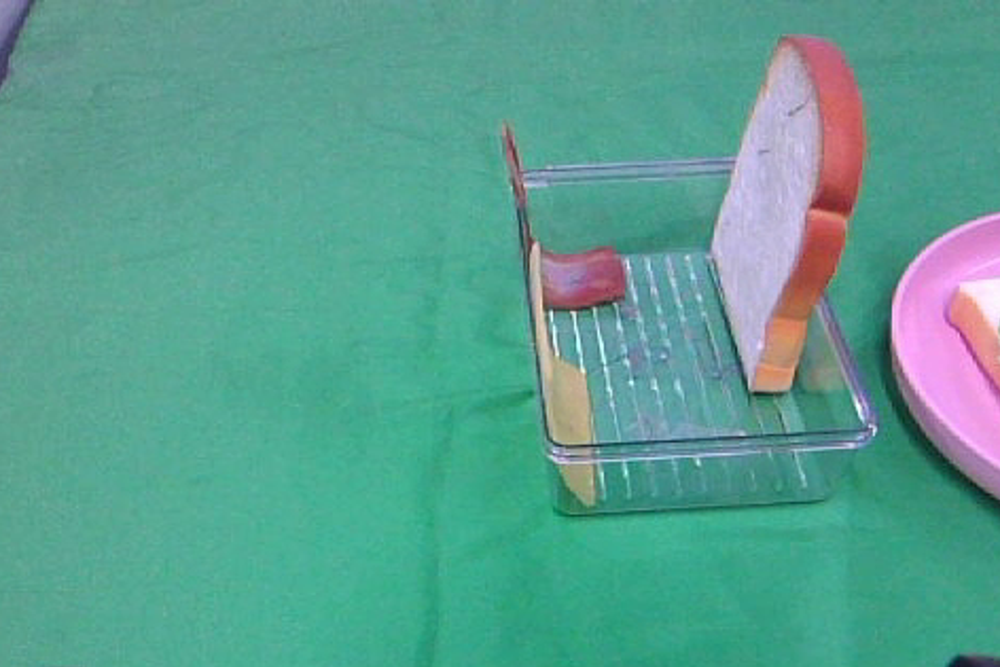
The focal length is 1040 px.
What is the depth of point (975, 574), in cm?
42.7
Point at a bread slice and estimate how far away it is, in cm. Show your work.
Pixel: (784, 212)
Endpoints: (741, 355), (838, 50)
Apparent size = √((838 - 741)² + (355 - 50)²) = 320 px
Physical size ≈ 13.7 cm
Depth = focal length · physical size / apparent size = 1040 · 13.7 / 320 = 44.5 cm
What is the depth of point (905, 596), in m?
0.42
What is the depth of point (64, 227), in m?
0.57
